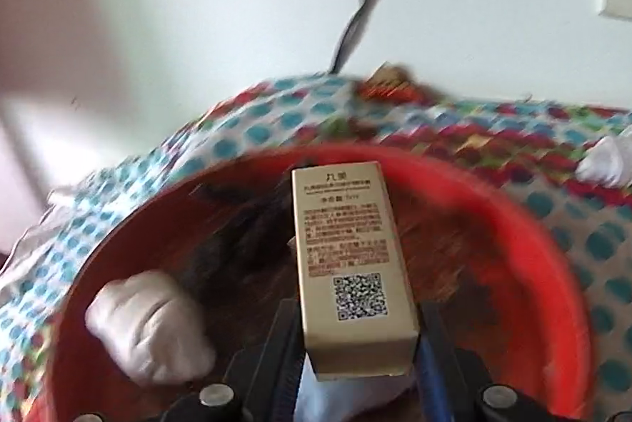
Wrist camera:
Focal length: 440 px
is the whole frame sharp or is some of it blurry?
Some of it is blurry, with the background soft while the print on the held item is clearer.
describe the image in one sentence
A gripper holds a small beige box with a QR code over a red basin containing crumpled white and dark items, set on a colorful dotted cloth by a pale wall.
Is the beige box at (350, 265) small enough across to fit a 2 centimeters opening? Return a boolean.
False
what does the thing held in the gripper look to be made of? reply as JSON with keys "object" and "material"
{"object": "small box", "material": "cardboard"}
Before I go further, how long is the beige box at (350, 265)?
About 7.0 centimeters
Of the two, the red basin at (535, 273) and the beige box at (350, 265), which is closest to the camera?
The beige box
